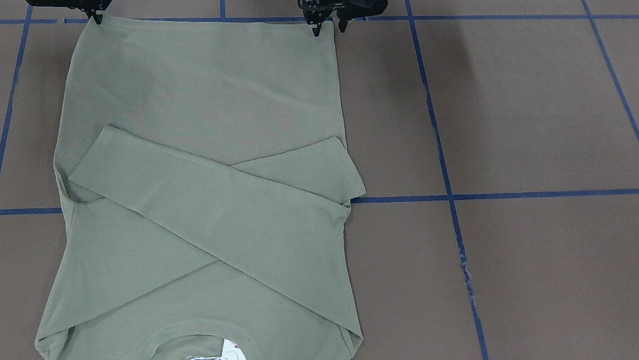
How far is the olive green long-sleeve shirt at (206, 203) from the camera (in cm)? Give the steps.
Endpoints: (56, 203), (355, 203)
True size ≈ 51.0 cm
Size in the image = 355 - 56 = 299 px
Focal length ≈ 480 px
Depth = focal length × true size / size in the image = 480 × 51.0 / 299 = 81.9 cm
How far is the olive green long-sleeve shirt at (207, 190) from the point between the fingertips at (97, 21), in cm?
39.0
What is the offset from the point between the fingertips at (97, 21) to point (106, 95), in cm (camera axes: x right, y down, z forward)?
1.7, 14.1, -0.3
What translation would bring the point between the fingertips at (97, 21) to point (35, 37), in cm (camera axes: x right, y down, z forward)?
-14.2, 1.9, 4.7
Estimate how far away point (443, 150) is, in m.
0.896
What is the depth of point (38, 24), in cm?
97.2
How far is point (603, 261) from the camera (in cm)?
82.6
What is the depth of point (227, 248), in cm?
79.8
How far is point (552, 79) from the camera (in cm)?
97.8
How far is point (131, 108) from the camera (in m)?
0.904
